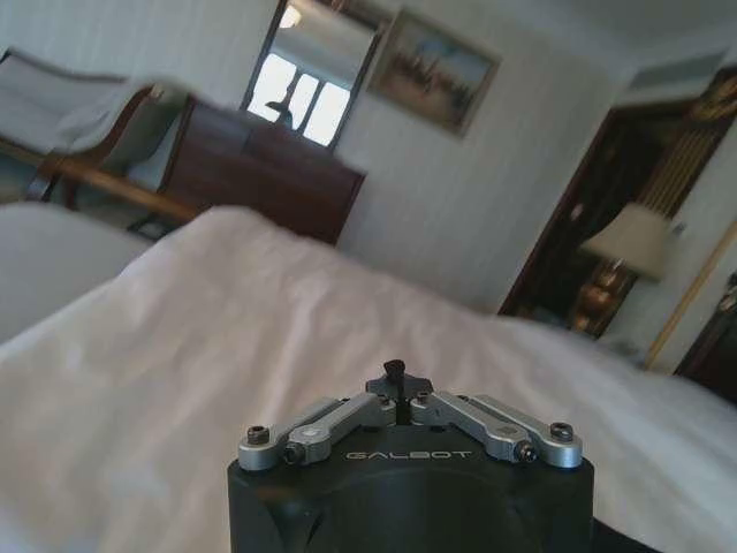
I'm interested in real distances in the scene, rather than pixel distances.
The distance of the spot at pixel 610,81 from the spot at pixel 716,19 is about 84 cm.
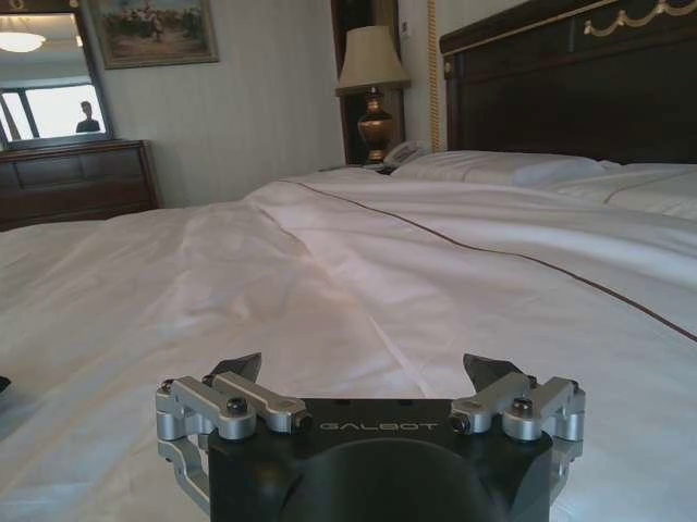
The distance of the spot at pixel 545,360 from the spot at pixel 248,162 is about 350 cm.
